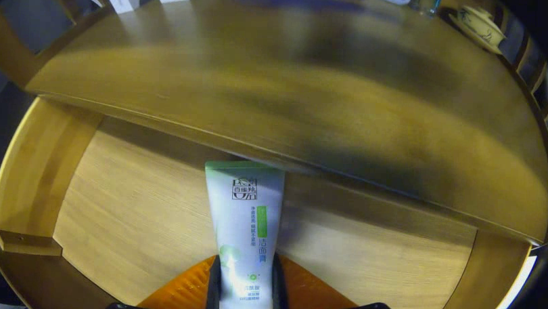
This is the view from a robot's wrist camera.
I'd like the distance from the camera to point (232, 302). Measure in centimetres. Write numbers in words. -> Ten centimetres
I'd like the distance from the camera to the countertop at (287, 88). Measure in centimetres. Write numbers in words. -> Nine centimetres
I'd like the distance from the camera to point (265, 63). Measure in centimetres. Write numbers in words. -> Ten centimetres
